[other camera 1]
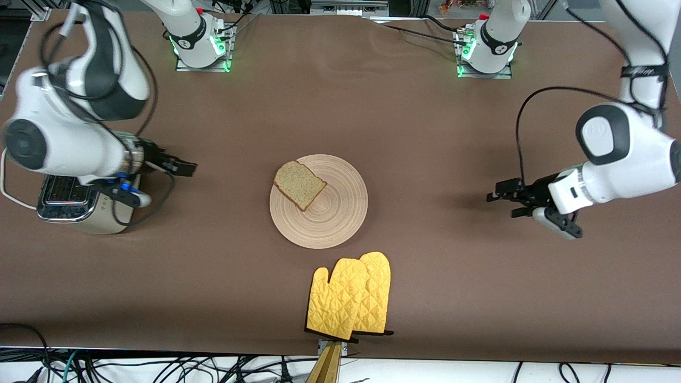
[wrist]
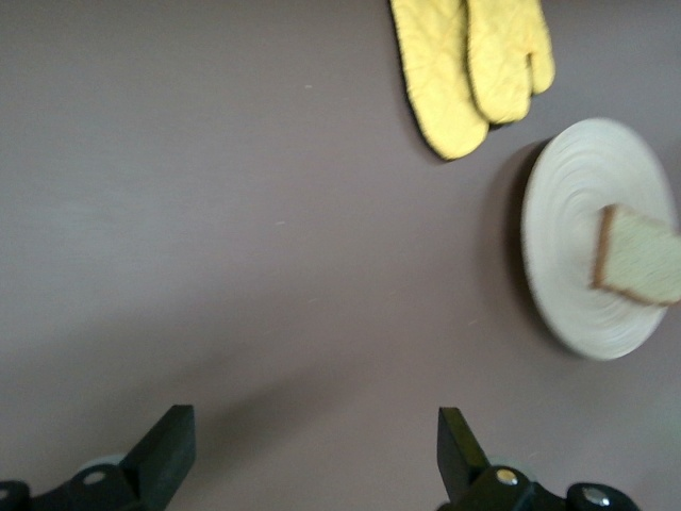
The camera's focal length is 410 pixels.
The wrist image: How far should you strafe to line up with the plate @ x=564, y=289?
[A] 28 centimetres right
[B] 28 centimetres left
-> A
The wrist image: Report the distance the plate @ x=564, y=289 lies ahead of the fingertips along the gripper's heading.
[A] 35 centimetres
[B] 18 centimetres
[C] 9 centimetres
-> A
